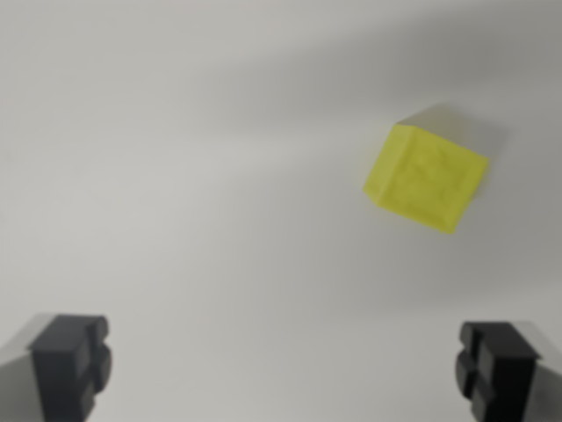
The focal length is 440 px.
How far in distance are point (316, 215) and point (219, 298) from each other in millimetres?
106

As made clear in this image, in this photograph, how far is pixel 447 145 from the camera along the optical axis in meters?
0.294

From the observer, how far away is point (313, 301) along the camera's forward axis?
0.368 m

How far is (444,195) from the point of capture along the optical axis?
11.83 inches

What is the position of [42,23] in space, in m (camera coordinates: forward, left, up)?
(0.322, 0.177, 0.136)

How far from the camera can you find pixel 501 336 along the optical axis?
0.325ft

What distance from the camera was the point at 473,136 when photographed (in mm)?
338

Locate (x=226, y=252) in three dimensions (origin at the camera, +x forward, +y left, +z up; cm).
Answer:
(35.9, 5.0, -3.3)

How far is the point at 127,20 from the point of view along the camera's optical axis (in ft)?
1.056

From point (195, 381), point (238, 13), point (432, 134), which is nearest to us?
point (432, 134)

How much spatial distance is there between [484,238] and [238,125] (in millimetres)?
213

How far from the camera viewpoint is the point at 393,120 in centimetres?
33.6

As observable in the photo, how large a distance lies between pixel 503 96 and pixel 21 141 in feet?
1.193

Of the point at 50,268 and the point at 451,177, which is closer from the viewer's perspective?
the point at 451,177

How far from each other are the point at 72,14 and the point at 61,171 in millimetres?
115

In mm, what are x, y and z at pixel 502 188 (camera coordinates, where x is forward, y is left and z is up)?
(346, -166, 18)

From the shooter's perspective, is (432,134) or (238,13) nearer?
(432,134)

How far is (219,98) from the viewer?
0.334 meters

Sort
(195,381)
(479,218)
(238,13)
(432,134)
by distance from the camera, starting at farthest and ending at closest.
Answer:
(195,381)
(479,218)
(238,13)
(432,134)

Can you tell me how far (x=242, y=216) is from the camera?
1.158 ft

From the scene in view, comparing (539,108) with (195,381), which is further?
(195,381)

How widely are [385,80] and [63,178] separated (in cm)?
25.6

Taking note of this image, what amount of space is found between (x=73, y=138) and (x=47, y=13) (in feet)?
0.292
